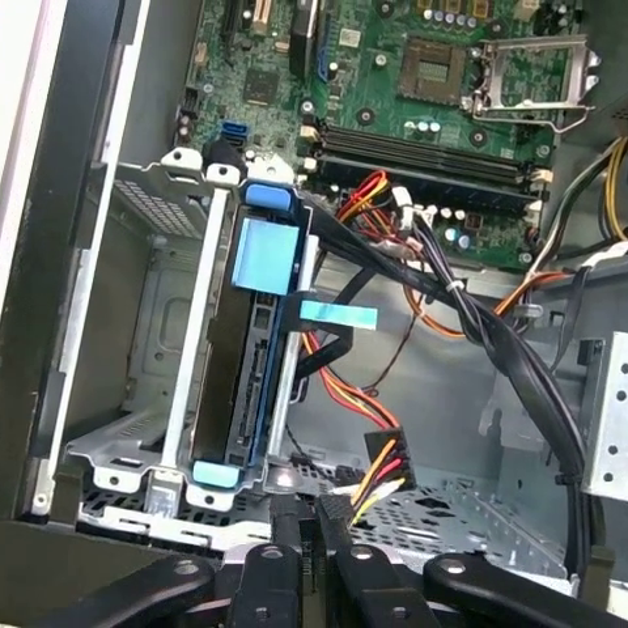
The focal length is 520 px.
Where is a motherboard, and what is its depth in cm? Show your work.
Position in the image: (346, 88)
Opposite edges: (191, 68), (554, 140)
Size in pixels = sqrt((554 - 191)^2 + (140 - 68)^2) = 370 px
True size: about 24.2 cm
Depth = focal length * true size / size in pixels = 520 * 24.2 / 370 = 34.0 cm
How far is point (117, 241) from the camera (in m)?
0.27
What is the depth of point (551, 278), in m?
0.30
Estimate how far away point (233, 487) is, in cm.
19.1
